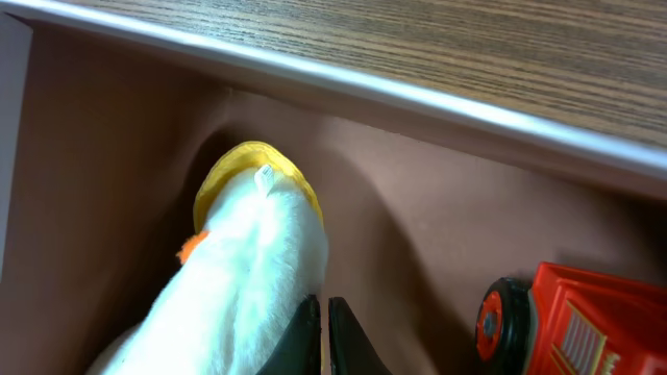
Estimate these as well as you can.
Is the camera more than 9 cm away from the spot at pixel <470, 45>?
Yes.
Distance from the spot at pixel <262, 194> to the spot at pixel <154, 84> in cm? Reply in plain English.
About 4.7 cm apart.
Measure the spot at pixel <281, 291> to the spot at pixel <385, 256>, straight line. Answer in cm. Reply in plain English.
About 5.1 cm.
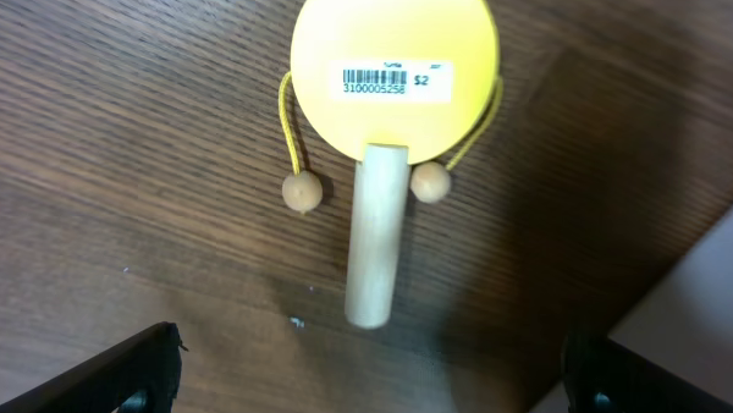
Is the camera more than 8 cm away from the spot at pixel <671, 36>?
Yes.
Distance from the spot at pixel <248, 310> to the spot at pixel <470, 113> in cm? Reply in plain English.
About 10.4 cm apart.
Measure the spot at pixel <671, 36> to the spot at pixel <505, 215>, straight line. Answer in cm. Reply in plain English.
About 6.5 cm.
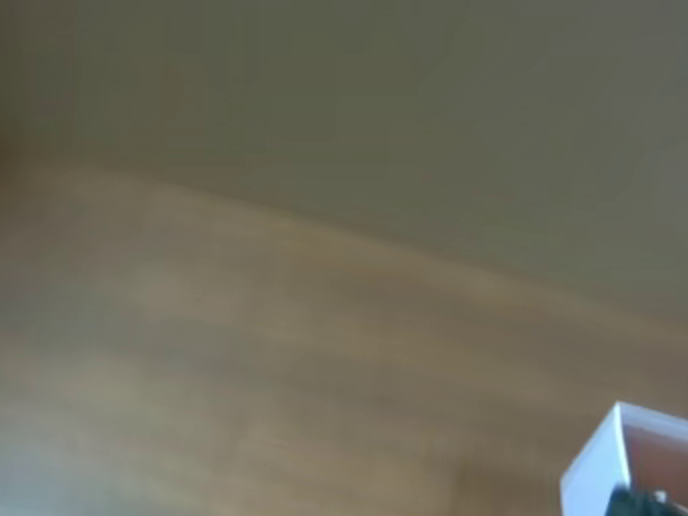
Is the camera more than 20 cm away from the spot at pixel <449, 383>?
Yes.
Distance from the spot at pixel <315, 507> to the spot at pixel <449, 383> in cm? Reply in plain English.
About 17.9 cm apart.
Measure the spot at pixel <479, 171> to the spot at pixel <609, 301>, straight line. Answer in cm. Reply in plain English.
About 20.8 cm.
